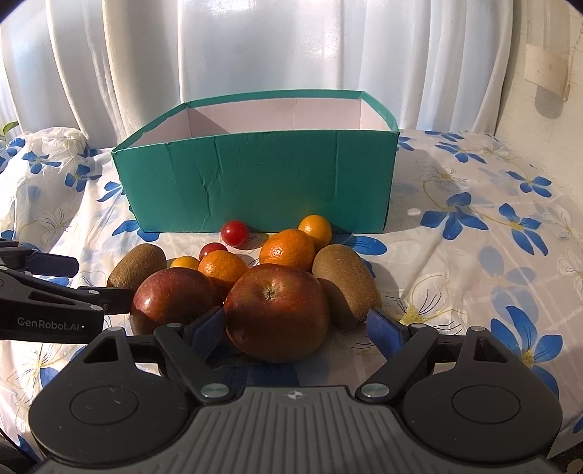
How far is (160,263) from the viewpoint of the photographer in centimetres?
22.0

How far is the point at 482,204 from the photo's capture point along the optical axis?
0.996 ft

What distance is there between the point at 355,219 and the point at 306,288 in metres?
0.12

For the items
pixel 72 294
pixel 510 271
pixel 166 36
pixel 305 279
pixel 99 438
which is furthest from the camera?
pixel 166 36

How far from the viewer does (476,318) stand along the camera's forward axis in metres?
0.18

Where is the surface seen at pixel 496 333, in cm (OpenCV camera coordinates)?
(16.6, 7.2, 17.0)

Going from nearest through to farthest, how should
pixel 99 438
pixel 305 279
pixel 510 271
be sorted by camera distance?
pixel 99 438 < pixel 305 279 < pixel 510 271

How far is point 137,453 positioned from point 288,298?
121 millimetres

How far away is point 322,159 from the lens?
21.7 cm

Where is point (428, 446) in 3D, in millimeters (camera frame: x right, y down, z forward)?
(25, 38, 36)

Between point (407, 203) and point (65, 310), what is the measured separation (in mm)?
333

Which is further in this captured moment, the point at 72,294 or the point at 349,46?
the point at 349,46

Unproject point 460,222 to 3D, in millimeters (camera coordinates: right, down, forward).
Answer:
(194, -28, 275)

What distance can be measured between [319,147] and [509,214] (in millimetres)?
287

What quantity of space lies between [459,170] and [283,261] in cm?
35.6

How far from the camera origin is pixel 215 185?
0.24 meters

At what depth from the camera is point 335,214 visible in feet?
0.84

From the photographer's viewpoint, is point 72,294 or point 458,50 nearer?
point 72,294

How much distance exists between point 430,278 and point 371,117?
22.2 centimetres

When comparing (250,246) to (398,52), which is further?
(398,52)

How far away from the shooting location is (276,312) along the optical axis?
0.480 feet

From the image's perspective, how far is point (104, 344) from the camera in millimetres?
68

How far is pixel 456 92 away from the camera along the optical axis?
44.3 centimetres
